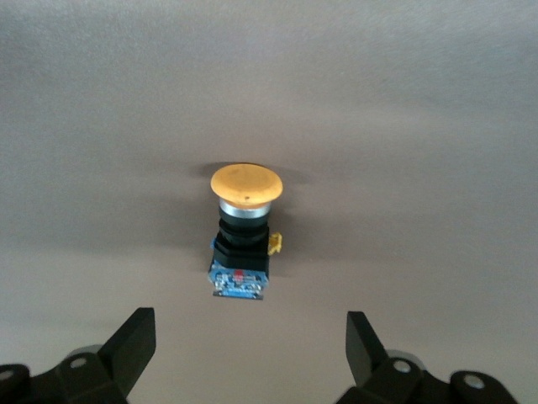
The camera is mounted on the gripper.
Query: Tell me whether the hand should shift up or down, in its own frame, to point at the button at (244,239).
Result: Up
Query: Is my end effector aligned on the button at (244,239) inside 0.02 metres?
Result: Nope
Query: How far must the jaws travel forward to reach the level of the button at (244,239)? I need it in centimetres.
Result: 2.4 centimetres
